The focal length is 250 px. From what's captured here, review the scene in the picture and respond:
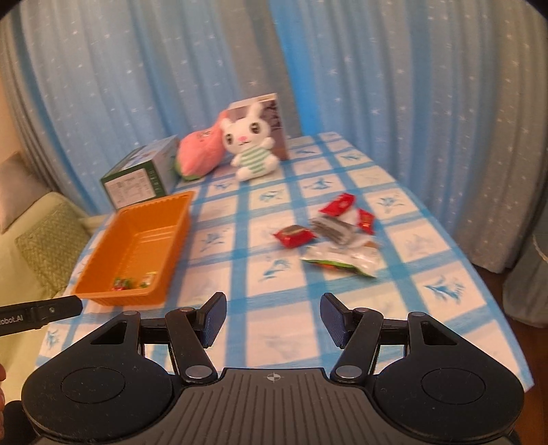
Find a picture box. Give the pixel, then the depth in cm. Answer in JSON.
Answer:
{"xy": [274, 120], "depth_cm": 63.4}

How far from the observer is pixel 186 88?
31.69 inches

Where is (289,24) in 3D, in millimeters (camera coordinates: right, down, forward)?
(55, -706, 632)

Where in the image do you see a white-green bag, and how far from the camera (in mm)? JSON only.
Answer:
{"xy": [343, 262], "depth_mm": 352}

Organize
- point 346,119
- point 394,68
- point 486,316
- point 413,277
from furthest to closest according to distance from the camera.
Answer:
point 346,119, point 394,68, point 413,277, point 486,316

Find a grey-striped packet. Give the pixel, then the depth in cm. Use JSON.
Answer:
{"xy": [331, 229], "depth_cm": 41.4}

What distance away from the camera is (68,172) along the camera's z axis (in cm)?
113.6

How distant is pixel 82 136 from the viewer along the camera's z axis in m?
1.007

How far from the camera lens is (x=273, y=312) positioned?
1.113ft

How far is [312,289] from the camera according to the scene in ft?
1.160

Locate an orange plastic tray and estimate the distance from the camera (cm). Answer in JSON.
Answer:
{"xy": [103, 253], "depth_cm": 45.6}

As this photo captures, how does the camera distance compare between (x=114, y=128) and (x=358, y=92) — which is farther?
(x=114, y=128)

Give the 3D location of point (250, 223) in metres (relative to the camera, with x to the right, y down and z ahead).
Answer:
(-0.044, -0.027, 0.508)

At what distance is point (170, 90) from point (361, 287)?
97.2cm

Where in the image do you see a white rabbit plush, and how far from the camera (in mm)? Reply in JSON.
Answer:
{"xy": [252, 147], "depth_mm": 607}

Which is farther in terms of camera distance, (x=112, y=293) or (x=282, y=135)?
(x=282, y=135)

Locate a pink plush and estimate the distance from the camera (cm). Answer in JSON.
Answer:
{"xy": [200, 154], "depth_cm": 68.2}

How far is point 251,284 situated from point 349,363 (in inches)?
13.13

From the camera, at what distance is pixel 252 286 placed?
0.384 meters

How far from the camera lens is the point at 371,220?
422 millimetres

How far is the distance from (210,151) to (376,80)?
589mm

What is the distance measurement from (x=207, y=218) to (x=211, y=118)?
0.550 meters

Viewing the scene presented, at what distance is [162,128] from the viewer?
3.042 feet
